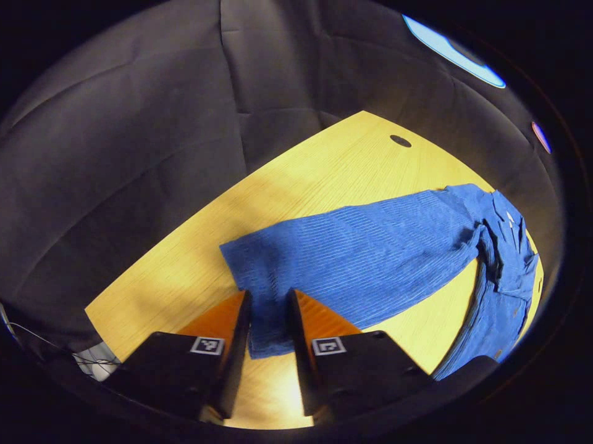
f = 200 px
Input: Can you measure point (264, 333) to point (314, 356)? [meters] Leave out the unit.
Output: 0.071
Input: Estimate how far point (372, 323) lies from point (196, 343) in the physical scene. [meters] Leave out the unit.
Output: 0.130
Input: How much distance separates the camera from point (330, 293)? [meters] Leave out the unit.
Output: 0.147
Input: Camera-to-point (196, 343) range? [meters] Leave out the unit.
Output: 0.060
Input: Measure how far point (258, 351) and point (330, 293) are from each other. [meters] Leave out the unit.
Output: 0.075
